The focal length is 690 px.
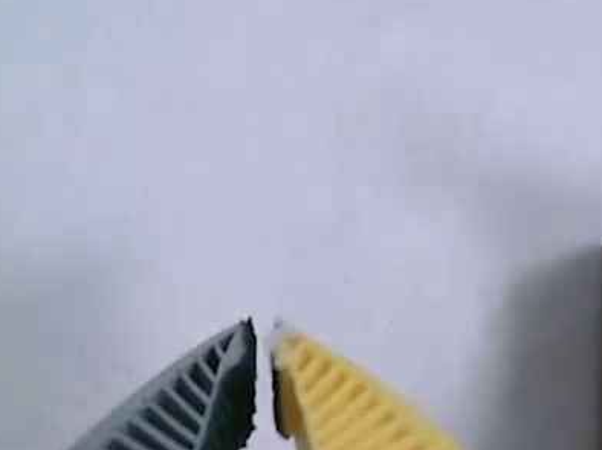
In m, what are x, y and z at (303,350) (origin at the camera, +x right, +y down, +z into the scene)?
(0.000, 0.023, 0.127)

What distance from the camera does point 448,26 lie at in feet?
0.886

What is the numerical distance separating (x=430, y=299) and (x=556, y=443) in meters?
0.057

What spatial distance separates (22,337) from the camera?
0.213 m

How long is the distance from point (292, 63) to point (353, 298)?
93 mm

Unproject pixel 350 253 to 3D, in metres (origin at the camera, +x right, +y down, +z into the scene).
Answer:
(0.016, 0.010, 0.228)

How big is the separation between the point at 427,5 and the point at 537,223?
0.327ft

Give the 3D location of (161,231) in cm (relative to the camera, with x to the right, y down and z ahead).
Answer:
(-4.6, 0.2, 22.9)

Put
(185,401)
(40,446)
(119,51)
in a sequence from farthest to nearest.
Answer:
1. (119,51)
2. (40,446)
3. (185,401)

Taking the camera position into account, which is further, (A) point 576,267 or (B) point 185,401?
(A) point 576,267

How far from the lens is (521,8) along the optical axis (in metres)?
0.277

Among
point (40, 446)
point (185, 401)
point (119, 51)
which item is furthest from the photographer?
point (119, 51)

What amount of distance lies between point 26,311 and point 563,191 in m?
0.183

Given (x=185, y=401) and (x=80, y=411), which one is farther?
(x=80, y=411)

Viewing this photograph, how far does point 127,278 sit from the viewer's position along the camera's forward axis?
22.2 centimetres

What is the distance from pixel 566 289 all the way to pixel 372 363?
0.070 metres

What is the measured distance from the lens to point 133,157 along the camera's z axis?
239mm

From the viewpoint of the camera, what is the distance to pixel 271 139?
0.801ft

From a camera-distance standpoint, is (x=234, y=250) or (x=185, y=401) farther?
(x=234, y=250)

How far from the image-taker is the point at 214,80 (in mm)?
252

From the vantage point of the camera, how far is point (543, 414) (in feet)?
0.688

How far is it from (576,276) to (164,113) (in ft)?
0.499

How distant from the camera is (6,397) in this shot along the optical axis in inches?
8.09
